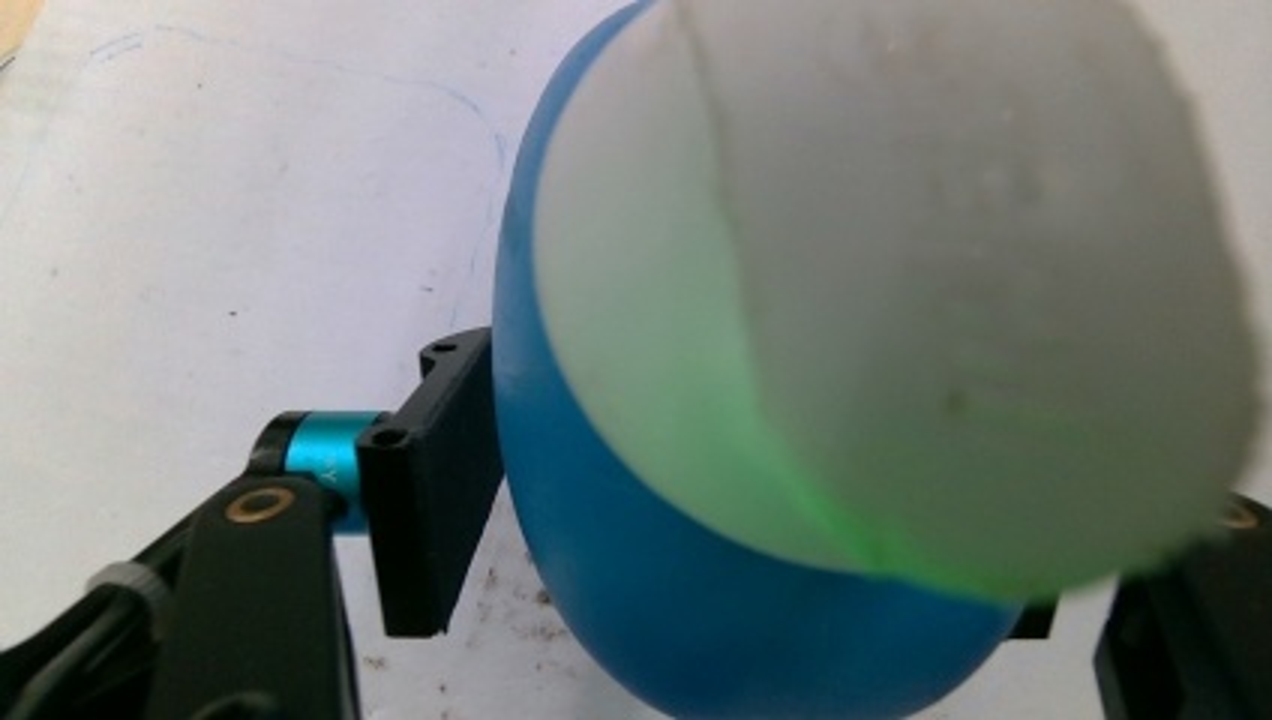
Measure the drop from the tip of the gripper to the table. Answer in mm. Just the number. 106
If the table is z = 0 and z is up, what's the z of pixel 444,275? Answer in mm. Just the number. 0
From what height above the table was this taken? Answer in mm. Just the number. 219
